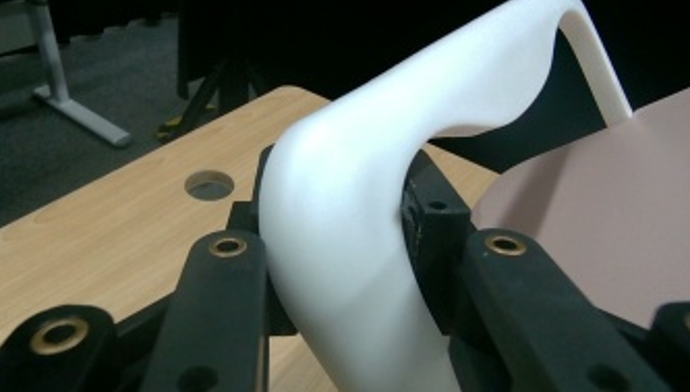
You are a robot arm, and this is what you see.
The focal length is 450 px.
**Question:** Could you figure out which of pixel (158, 96) and pixel (88, 166) is farther away?
**Answer:** pixel (158, 96)

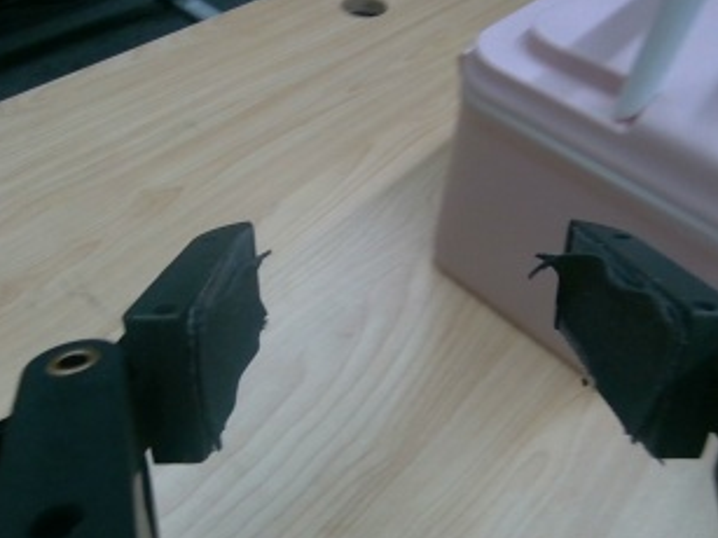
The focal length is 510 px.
**Question:** Could you figure out which of pixel (85, 139) and pixel (681, 471) is farther away?
**Answer:** pixel (85, 139)

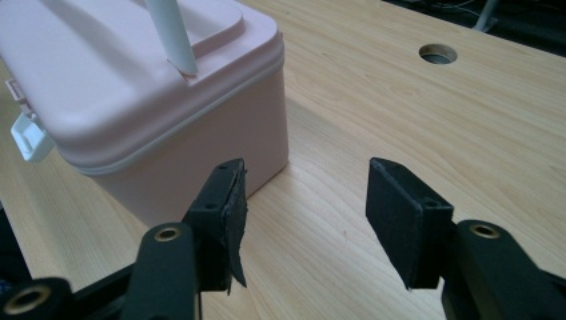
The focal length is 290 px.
**Question:** Could you figure out which of pixel (236, 115) and pixel (494, 103) is farther away?
**Answer:** pixel (494, 103)

